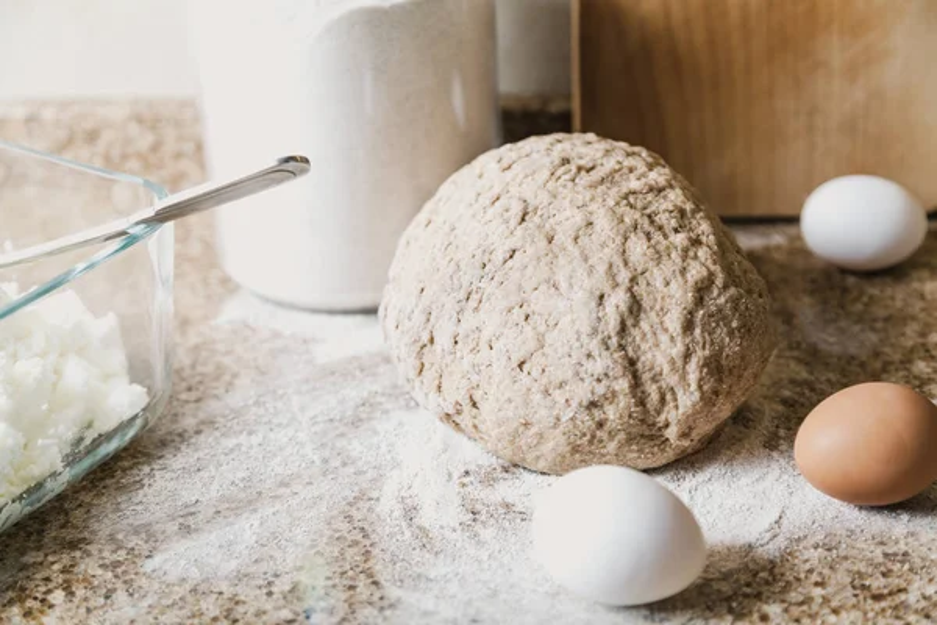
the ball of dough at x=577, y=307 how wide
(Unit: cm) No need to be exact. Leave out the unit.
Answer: 14
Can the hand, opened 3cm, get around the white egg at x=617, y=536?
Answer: no
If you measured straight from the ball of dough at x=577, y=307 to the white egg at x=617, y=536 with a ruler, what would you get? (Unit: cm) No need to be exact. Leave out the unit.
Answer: 10
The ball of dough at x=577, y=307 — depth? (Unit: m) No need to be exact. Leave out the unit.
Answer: 0.60
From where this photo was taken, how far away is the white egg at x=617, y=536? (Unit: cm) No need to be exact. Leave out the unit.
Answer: 54
